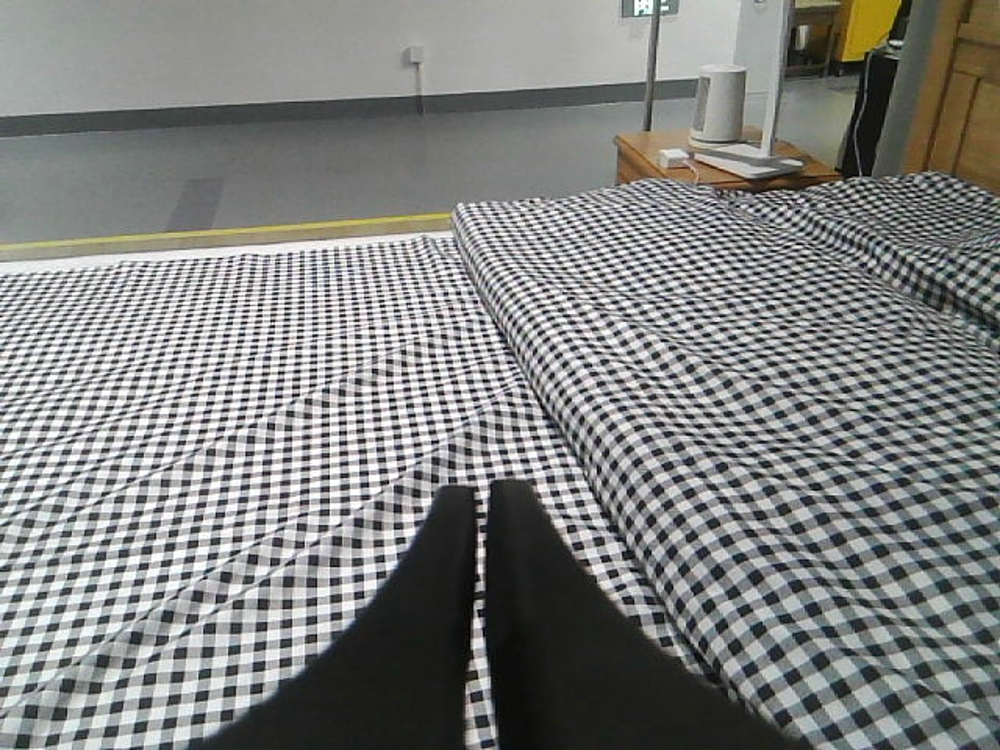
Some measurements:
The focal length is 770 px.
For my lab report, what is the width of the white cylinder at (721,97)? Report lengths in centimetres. 11.4 cm
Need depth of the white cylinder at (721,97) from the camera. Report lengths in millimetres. 1935 mm
